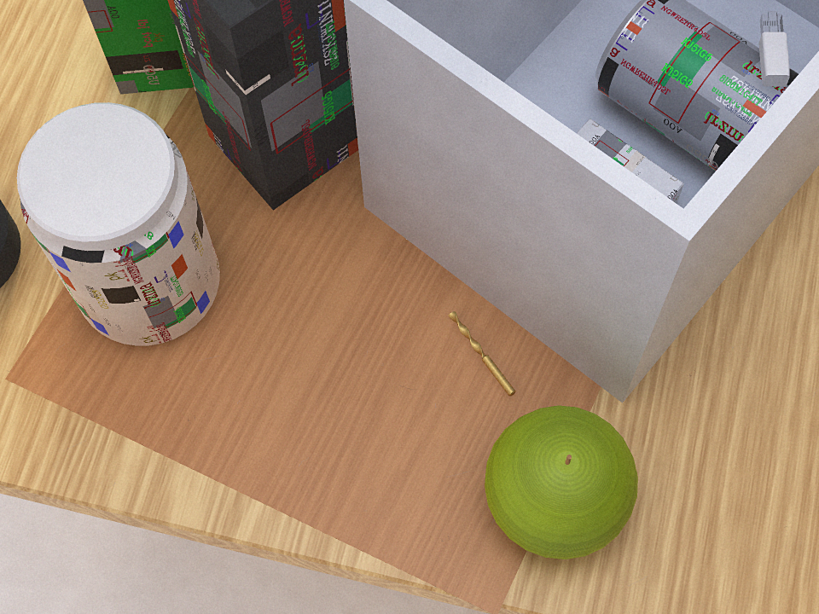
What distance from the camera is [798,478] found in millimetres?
766

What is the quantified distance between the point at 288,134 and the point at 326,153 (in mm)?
53

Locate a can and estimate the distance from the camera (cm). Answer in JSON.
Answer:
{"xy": [687, 78], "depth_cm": 78.7}

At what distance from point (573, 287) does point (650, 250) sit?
0.097 meters

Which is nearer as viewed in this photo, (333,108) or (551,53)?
(333,108)

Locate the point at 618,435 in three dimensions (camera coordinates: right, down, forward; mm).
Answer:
(112, 69, 719)

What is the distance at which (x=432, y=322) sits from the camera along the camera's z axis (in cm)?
80.6

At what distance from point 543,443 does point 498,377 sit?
94 millimetres

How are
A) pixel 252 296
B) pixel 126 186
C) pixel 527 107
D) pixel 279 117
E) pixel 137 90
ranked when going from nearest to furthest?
1. pixel 527 107
2. pixel 126 186
3. pixel 279 117
4. pixel 252 296
5. pixel 137 90

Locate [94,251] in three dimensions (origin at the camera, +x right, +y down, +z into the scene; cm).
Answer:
(-16.1, -2.9, 68.5)

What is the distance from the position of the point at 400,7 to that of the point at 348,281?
0.671 ft

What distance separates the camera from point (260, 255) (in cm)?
82.5

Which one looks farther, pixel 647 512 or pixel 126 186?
pixel 647 512

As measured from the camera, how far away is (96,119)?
0.697 meters

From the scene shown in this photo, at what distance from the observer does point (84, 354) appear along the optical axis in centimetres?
80.1

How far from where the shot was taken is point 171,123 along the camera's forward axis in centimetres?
86.2

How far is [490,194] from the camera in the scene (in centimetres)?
69.0

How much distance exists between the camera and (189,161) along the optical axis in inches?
33.50
